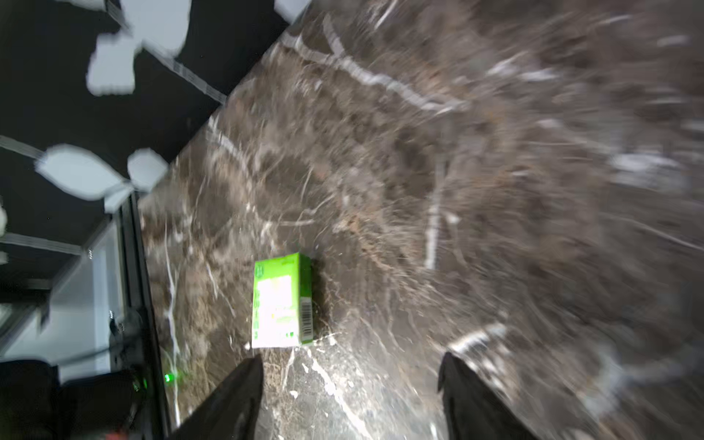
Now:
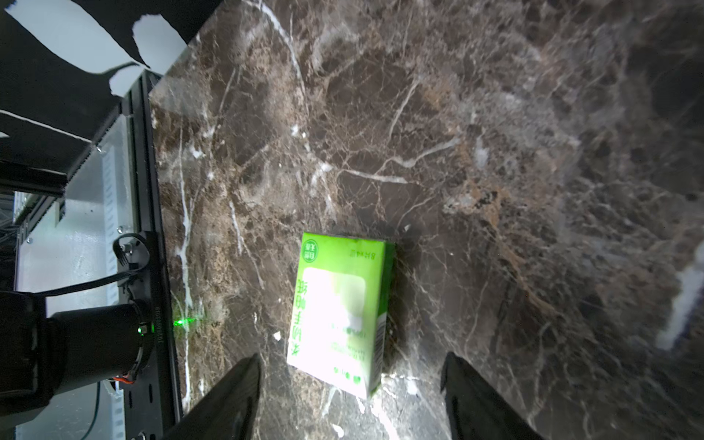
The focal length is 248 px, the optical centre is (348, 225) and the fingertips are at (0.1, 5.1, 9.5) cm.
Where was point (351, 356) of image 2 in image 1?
[286, 322]
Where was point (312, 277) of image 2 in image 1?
[262, 286]
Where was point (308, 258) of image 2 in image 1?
[258, 276]
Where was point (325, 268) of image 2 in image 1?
[268, 278]
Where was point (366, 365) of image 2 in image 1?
[296, 325]
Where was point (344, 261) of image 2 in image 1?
[278, 269]
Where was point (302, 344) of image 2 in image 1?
[259, 330]
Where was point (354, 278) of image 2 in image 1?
[284, 276]
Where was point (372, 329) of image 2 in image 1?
[298, 303]
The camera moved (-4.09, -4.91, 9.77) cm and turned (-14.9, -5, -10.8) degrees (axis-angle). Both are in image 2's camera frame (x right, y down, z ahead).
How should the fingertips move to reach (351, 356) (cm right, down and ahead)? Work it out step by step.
In image 1: (286, 322)
Lens distortion: small
Without the rotation = (286, 322) rotated by (14.9, 5, 10.8) degrees = (302, 242)
Parallax in y = 242 - 356 = -114 px
Pixels from centre = 242 - 225 = 17 px
Depth = (focal length * move down - pixels from centre * move ahead) / parallax = (248 * (-4.91) - 17 * 9.77) / (-114) = (-1217.68 - 166.09) / (-114) = -1383.77 / (-114) = 12.1 cm
Right of the camera ≈ 0.1 cm
Down from the camera ≈ 6.0 cm
From the fingertips = (right, down, depth) - fingertips = (0.1, 6.0, 12.1) - (0.1, 5.1, 9.5) = (0.0, 0.9, 2.6) cm
Between the fingers? no
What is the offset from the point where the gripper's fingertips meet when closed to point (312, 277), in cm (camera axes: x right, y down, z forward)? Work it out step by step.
In image 1: (262, 286)
Lens distortion: small
Without the rotation = (262, 286) rotated by (14.9, 5, 10.8) degrees = (284, 206)
Parallax in y = 206 - 277 = -71 px
Pixels from centre = 206 - 225 = -19 px
Depth = (focal length * move down - pixels from centre * move ahead) / parallax = (248 * (-4.91) - (-19) * 9.77) / (-71) = (-1217.68 - (-185.63)) / (-71) = -1032.05 / (-71) = 14.5 cm
Right of the camera ≈ -2.1 cm
Down from the camera ≈ 2.8 cm
From the fingertips = (right, down, depth) - fingertips = (-2.1, 2.8, 14.5) - (0.1, 5.1, 9.5) = (-2.2, -2.3, 5.0) cm
Between the fingers? no
